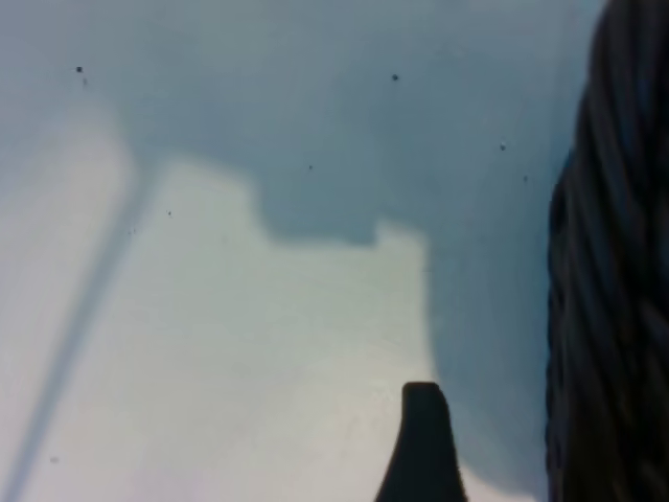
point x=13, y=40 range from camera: 153 millimeters
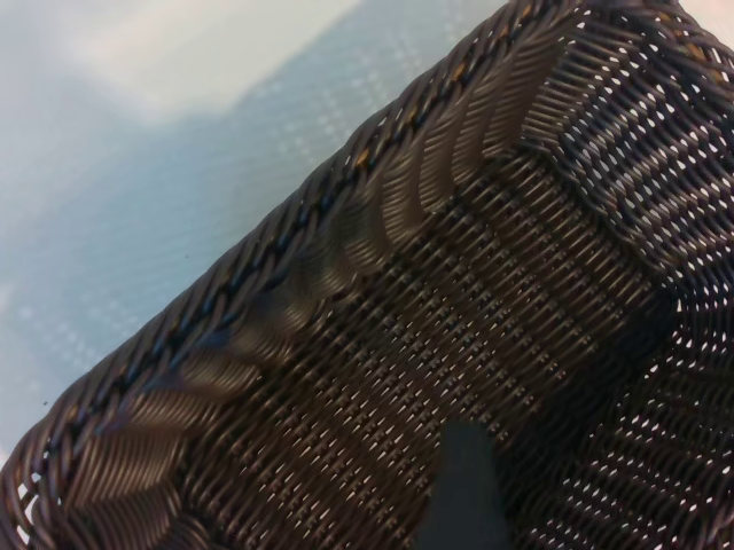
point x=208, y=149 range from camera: 192 millimeters
